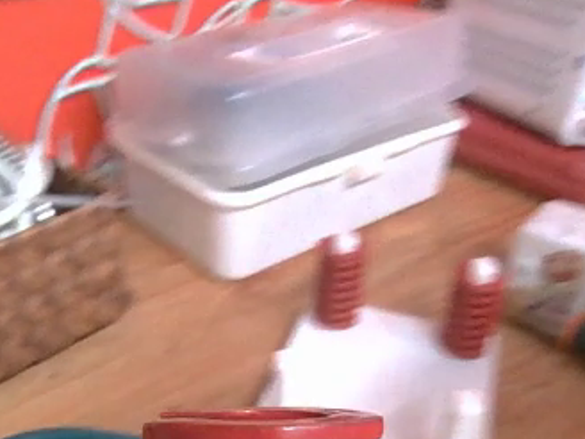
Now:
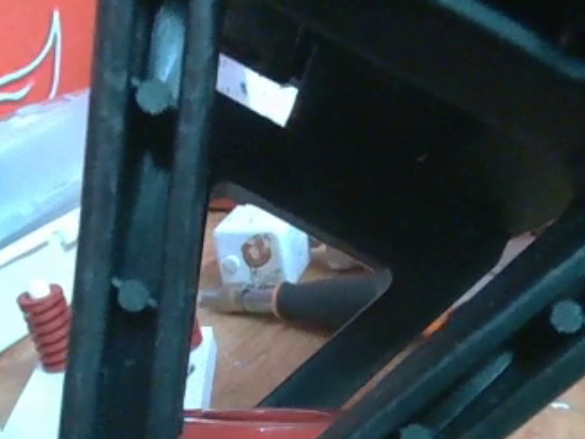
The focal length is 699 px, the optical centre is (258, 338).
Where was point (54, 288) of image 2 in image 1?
[358, 248]
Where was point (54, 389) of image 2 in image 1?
[324, 349]
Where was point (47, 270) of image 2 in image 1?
[329, 204]
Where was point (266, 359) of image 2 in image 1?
[544, 395]
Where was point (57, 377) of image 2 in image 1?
[333, 337]
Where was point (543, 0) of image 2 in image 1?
out of view
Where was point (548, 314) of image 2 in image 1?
out of view
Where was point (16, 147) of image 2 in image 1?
[347, 66]
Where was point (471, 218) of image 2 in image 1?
out of view
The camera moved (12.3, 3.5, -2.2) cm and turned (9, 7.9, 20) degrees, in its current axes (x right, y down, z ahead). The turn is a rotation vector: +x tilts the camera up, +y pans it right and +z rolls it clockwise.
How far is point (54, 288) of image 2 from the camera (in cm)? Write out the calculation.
Same point in image 1: (358, 248)
Lens distortion: small
With the camera's turn undone = (358, 248) rotated by (-9, -7.9, -20) degrees = (245, 345)
Shift in x = 245 - 54 = 191 px
Pixels from centre = 245 - 258 = -13 px
Depth = (focal length * move right - pixels from centre * move ahead) / shift = (699 * 12.3 - (-13) * (-2.2)) / 191 = (8597.7 - 28.6) / 191 = 8569.1 / 191 = 44.9 cm
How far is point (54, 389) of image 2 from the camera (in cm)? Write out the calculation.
Same point in image 1: (324, 349)
Lens distortion: small
With the camera's turn undone = (324, 349) rotated by (-9, -7.9, -20) degrees = (248, 451)
Shift in x = 248 - 54 = 194 px
Pixels from centre = 248 - 258 = -10 px
Depth = (focal length * move right - pixels from centre * move ahead) / shift = (699 * 12.3 - (-10) * (-2.2)) / 194 = (8597.7 - 22) / 194 = 8575.7 / 194 = 44.2 cm
